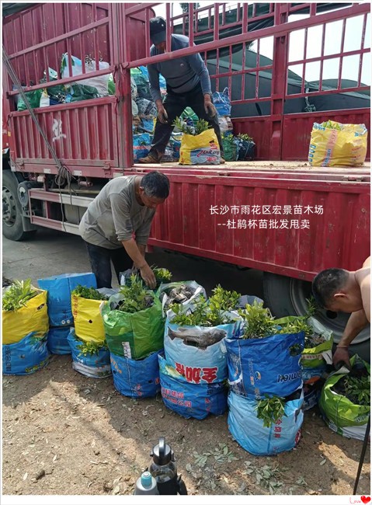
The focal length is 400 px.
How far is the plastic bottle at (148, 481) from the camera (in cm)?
148.6
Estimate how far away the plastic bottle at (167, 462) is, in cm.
164.4
